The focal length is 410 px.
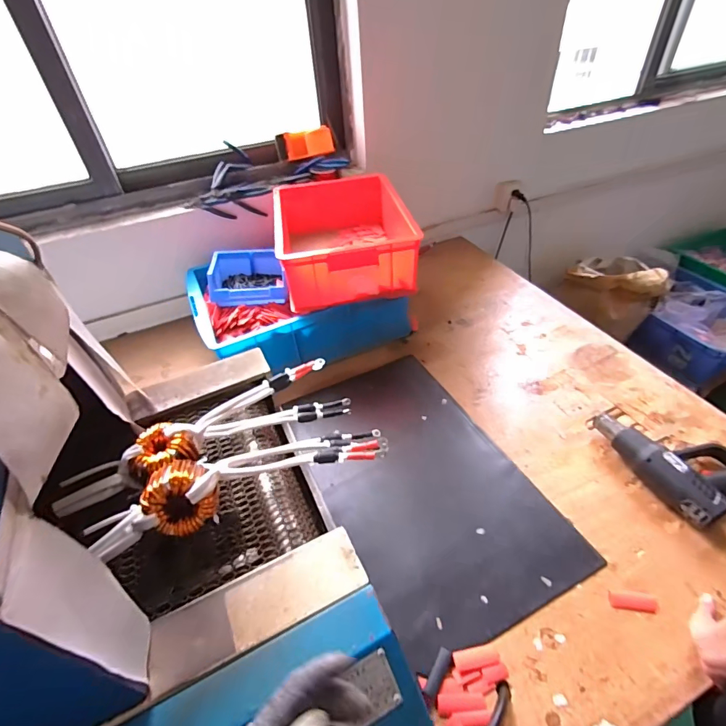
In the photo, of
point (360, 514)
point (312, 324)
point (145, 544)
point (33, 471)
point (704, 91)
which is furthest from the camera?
point (704, 91)

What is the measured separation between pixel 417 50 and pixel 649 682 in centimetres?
145.0

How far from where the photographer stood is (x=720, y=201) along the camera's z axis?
215.7cm

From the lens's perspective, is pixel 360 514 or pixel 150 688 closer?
pixel 150 688

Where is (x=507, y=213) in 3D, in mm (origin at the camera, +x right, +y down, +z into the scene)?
(527, -548, 1488)

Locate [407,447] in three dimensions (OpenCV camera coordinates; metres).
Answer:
(0.091, 0.174, 0.838)

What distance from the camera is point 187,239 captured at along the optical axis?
111.1cm

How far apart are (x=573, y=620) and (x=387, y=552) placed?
28.7cm

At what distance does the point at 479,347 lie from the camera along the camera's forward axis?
3.477ft

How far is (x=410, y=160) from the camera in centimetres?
132.1

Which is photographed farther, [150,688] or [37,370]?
[150,688]

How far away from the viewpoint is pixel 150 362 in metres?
1.103

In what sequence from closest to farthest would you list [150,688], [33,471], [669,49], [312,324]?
[33,471] < [150,688] < [312,324] < [669,49]

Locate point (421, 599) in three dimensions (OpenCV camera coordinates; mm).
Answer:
(90, 362, 624)

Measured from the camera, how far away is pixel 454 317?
45.10 inches

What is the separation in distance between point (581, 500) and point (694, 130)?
2.315 m

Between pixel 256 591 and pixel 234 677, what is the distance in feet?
0.240

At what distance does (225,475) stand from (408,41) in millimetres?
1226

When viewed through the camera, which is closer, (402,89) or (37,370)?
(37,370)

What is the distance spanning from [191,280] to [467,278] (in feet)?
2.676

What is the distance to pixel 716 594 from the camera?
1.991 ft

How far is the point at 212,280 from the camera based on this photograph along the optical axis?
978 millimetres

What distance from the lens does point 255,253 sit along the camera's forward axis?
42.34 inches
